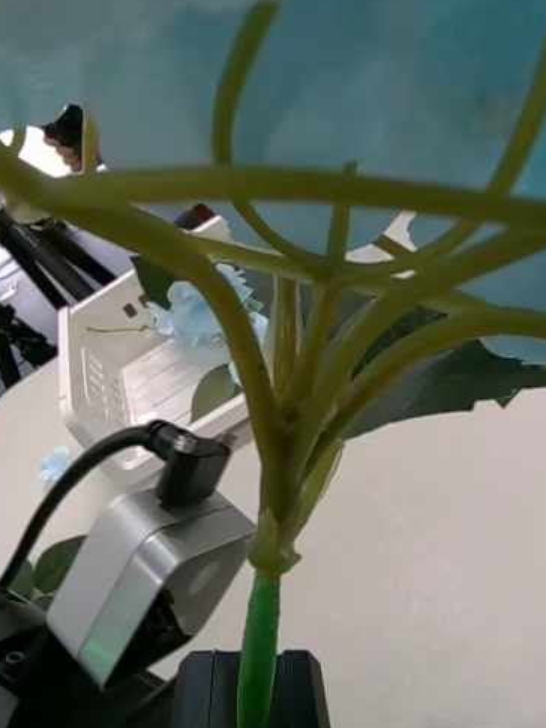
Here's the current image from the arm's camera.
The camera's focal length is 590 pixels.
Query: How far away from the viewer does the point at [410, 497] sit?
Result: 500mm.
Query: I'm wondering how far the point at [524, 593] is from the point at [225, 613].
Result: 235mm.
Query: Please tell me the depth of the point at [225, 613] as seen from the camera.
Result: 495mm.
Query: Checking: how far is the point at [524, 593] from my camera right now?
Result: 409mm.
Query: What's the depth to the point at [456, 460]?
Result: 507mm.
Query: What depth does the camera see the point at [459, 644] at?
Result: 403mm.
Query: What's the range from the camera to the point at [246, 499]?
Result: 575mm.
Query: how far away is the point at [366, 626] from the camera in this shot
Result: 438mm.
